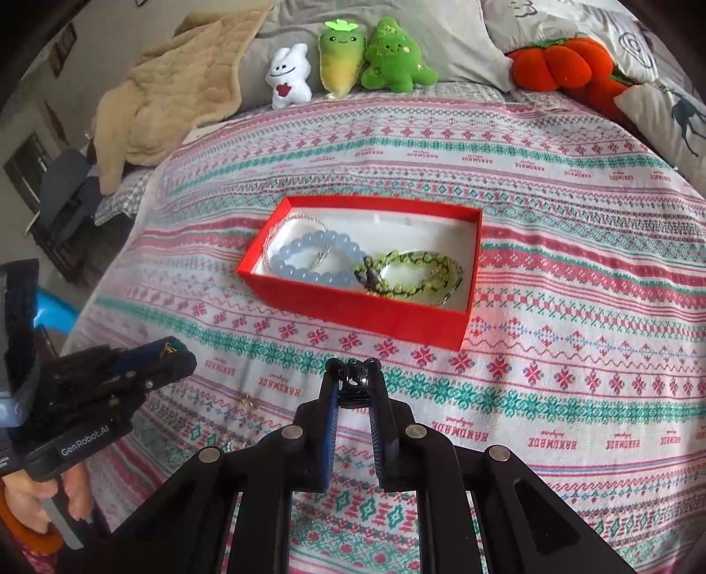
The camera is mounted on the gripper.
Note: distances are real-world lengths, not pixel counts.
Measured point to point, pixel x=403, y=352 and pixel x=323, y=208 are 14.4 centimetres apart.
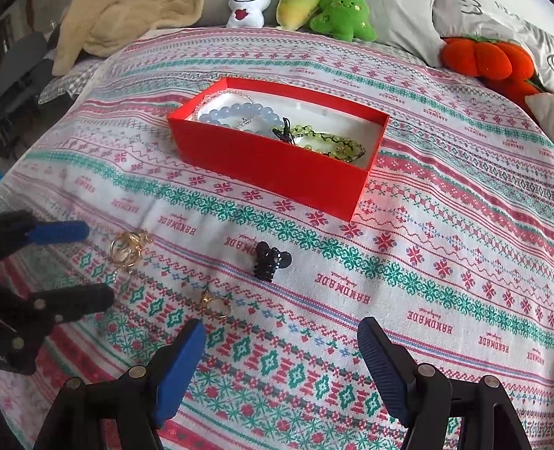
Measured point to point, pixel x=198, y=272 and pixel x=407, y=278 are 15.4 centimetres apart.
